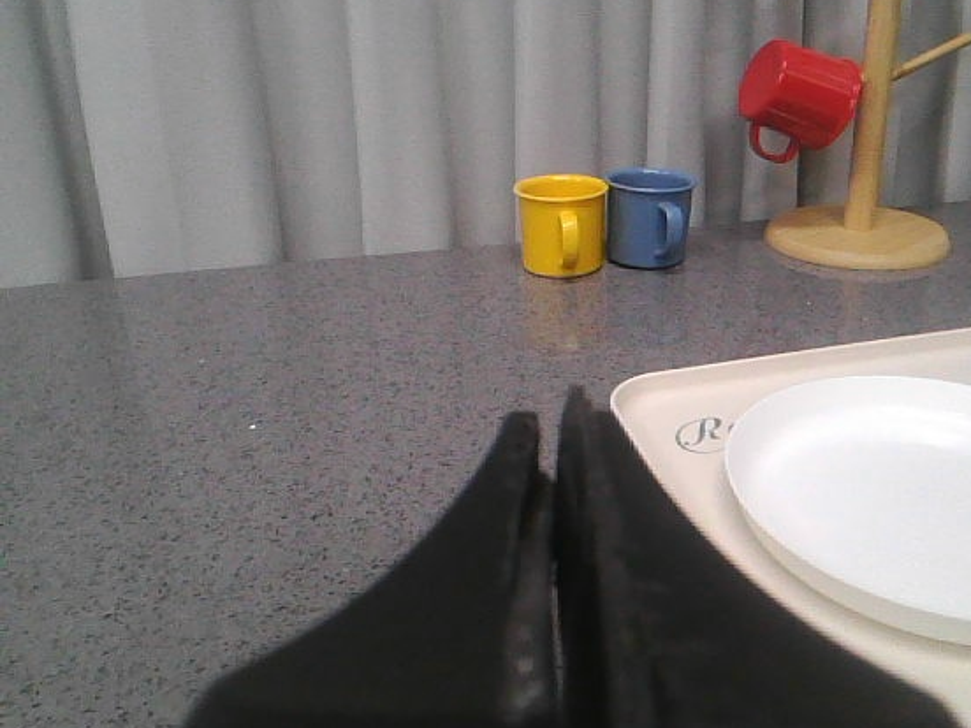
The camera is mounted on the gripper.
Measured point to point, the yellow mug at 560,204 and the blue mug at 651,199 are 0.075 metres apart.
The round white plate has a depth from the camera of 0.391 metres.
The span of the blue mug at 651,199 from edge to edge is 0.067 metres.
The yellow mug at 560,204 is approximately 0.067 metres in width.
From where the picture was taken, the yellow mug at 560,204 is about 0.665 metres away.
